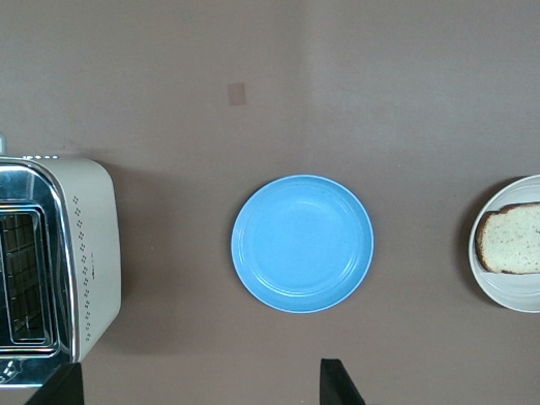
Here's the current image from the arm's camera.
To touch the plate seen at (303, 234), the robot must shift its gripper 115 millimetres to the right, 4 millimetres up and 411 millimetres forward.
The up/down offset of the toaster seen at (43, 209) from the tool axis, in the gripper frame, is 51 millimetres up.
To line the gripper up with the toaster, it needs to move 176 millimetres to the left.
